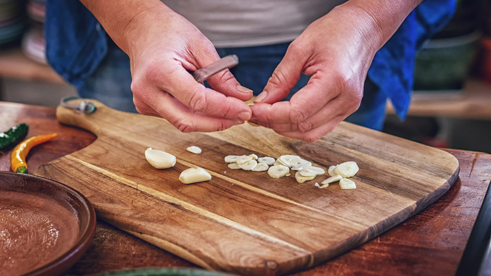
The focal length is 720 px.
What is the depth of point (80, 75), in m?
1.04
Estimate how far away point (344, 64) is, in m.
0.73
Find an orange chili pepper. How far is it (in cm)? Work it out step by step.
Position in the image: (24, 151)
Edges: (11, 167), (55, 133)
Size in the image = sqrt((55 - 11)^2 + (167 - 133)^2) = 56 px
True size ≈ 6.3 cm
Depth = focal length * true size / size in the image = 720 * 6.3 / 56 = 81.0 cm
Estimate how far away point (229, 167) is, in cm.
78.9
